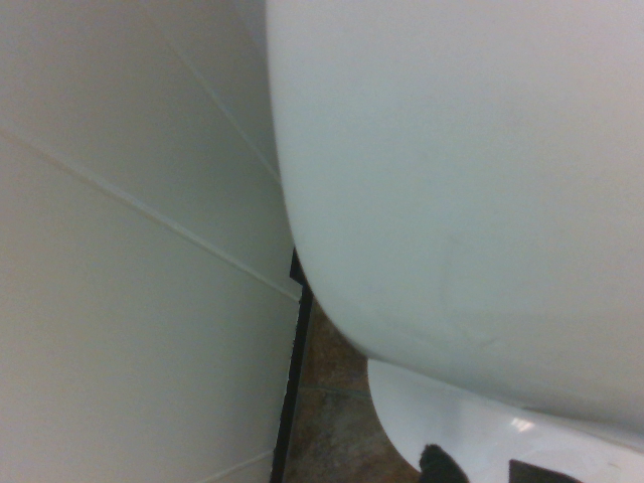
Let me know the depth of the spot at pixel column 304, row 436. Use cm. 87.2 centimetres
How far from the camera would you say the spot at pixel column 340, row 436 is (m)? 0.869 metres
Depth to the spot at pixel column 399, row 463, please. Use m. 0.852 metres
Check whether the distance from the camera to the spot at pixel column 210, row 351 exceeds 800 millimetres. No
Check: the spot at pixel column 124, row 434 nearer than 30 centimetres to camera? No
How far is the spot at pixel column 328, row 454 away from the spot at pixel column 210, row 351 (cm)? 40.2 centimetres
